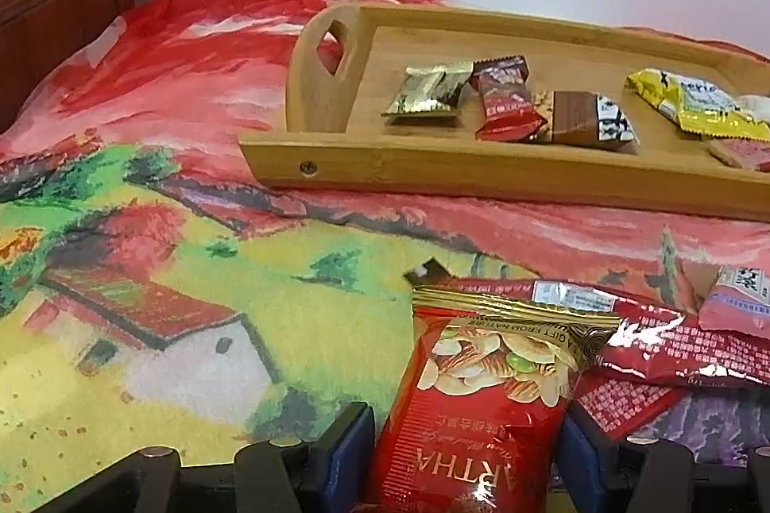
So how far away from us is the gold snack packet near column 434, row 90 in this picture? Approximately 31.4 cm
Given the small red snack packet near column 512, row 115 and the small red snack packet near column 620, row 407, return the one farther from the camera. The small red snack packet near column 512, row 115
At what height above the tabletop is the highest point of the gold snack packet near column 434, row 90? Approximately 2.1 cm
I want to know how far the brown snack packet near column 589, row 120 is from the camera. Approximately 30.2 cm
